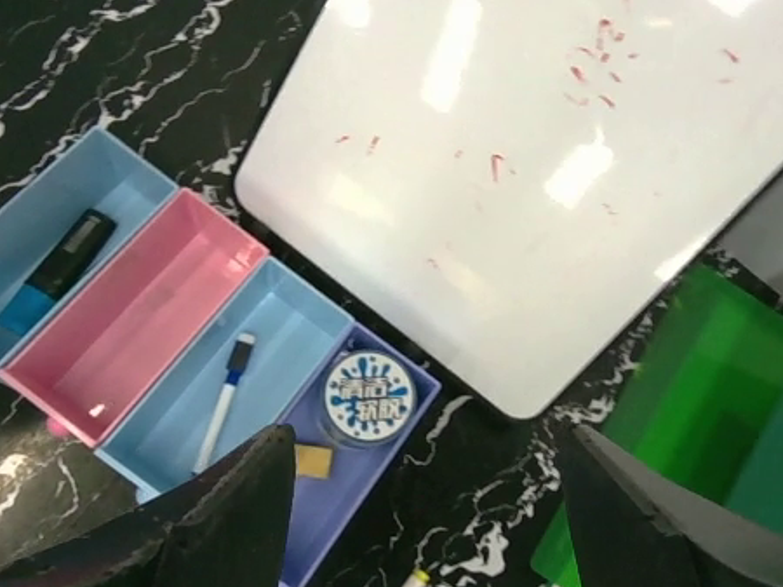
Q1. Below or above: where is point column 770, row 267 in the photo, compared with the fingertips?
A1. Above

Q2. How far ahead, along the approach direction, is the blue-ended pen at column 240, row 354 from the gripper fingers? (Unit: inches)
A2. 9.4in

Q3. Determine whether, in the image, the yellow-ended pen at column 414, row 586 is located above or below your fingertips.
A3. Below

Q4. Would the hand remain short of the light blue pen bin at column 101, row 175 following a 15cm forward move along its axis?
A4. Yes

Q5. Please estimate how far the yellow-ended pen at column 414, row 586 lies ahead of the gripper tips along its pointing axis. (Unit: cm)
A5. 10.6cm

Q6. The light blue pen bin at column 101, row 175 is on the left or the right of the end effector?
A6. Left

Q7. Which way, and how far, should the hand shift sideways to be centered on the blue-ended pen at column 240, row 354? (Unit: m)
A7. Left: 0.137m

